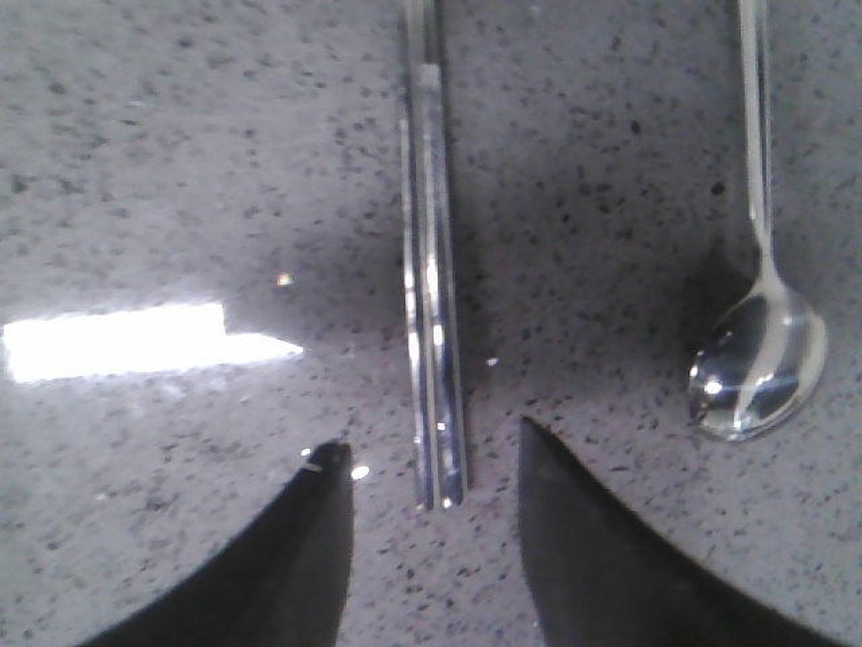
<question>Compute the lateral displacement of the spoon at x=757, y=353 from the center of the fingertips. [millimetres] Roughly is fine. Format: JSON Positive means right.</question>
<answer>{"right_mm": 82}</answer>
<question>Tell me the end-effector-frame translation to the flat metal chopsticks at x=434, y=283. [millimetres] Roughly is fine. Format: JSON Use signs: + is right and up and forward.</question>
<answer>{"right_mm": -2, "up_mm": 17, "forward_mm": 64}</answer>
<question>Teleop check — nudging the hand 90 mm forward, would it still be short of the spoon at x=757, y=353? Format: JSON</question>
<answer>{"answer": false}</answer>
